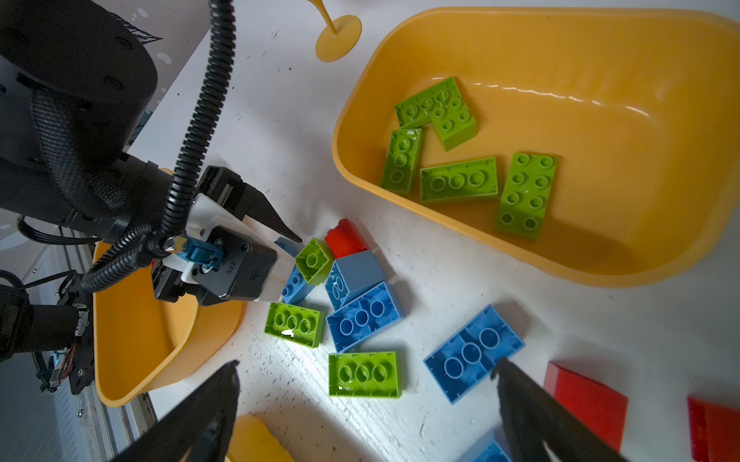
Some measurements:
Operator: Which direction, right or left, would the green brick at (x=363, y=374) need to go to end up on the other side of the green lego at (x=528, y=186) as seen by the camera?
Robot: right
Operator: Which way should a wrist camera swing, left or right, to re-center its view from the green brick at (x=363, y=374) to the green lego at (x=528, y=186)?
Robot: right
Operator: If you pan a magnifier downward starting at the photo's top edge, which of the green lego at (x=528, y=186) or the green brick at (x=363, y=374) does it pass over first?
Robot: the green lego
